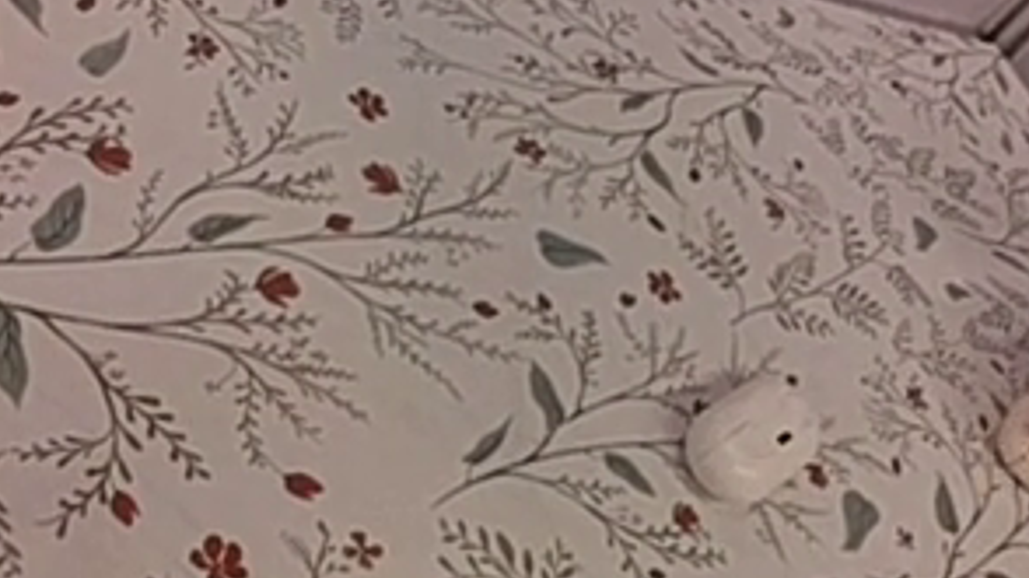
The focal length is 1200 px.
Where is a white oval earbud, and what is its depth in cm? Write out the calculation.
Position in the image: (750, 439)
Edges: (724, 396), (782, 483)
Size in the image = √((782 − 724)² + (483 − 396)²) = 105 px
Real size ≈ 3.9 cm
Depth = focal length × real size ÷ size in the image = 1200 × 3.9 ÷ 105 = 44.6 cm
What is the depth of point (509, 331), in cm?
43.6
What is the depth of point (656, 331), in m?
0.479
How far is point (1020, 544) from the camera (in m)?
0.519
